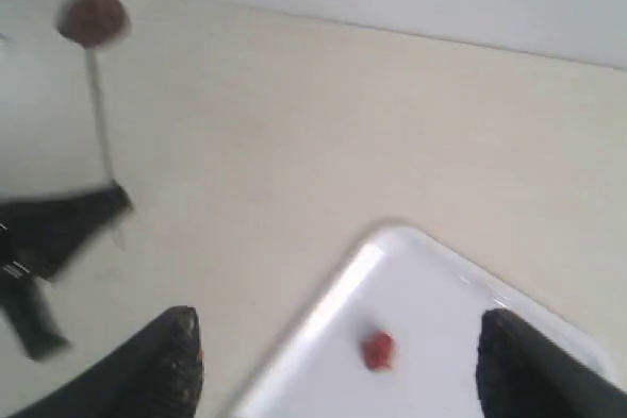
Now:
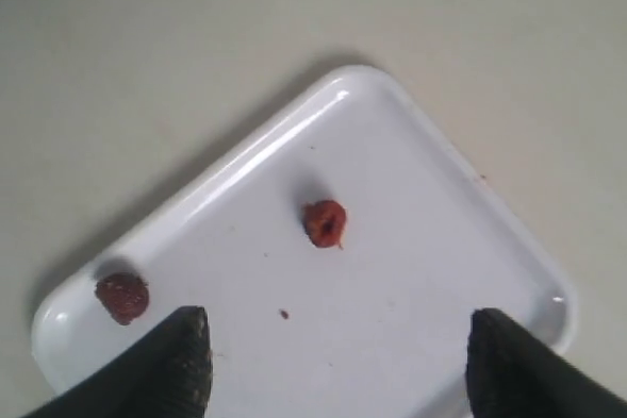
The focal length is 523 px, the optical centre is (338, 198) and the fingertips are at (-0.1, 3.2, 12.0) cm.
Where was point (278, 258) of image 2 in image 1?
[349, 391]
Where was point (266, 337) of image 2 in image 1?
out of view
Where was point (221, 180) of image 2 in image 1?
[304, 339]
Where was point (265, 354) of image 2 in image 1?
out of view
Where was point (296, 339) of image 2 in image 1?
out of view
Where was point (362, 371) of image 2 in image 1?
out of view
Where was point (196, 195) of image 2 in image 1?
[288, 355]
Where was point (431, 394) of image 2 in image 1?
out of view
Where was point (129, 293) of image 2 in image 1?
out of view
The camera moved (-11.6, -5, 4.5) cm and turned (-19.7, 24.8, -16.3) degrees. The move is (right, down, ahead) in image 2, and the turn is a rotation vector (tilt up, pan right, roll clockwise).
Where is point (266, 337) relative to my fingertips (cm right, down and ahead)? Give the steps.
In image 1: out of view, so can't triangulate
Depth by eye ~ 29.9 cm
Right of the camera = (x - centre x) * depth / focal length = (266 - 338) * 29.9 / 523 = -4.1 cm
Down from the camera = (y - centre y) * depth / focal length = (337 - 198) * 29.9 / 523 = 7.9 cm
From the fingertips = (right, down, depth) - fingertips = (-4.1, 7.9, 29.9) - (-0.1, 3.2, 12.0) = (-4.0, 4.7, 17.9) cm
If I closed now, would that point be between the fingertips? no
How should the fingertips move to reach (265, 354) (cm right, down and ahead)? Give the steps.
In image 1: out of view, so can't triangulate
Depth by eye ~ 29.8 cm
Right of the camera = (x - centre x) * depth / focal length = (265 - 338) * 29.8 / 523 = -4.2 cm
Down from the camera = (y - centre y) * depth / focal length = (354 - 198) * 29.8 / 523 = 8.9 cm
From the fingertips = (right, down, depth) - fingertips = (-4.2, 8.9, 29.8) - (-0.1, 3.2, 12.0) = (-4.1, 5.7, 17.8) cm
If I closed now, would that point be between the fingertips? no
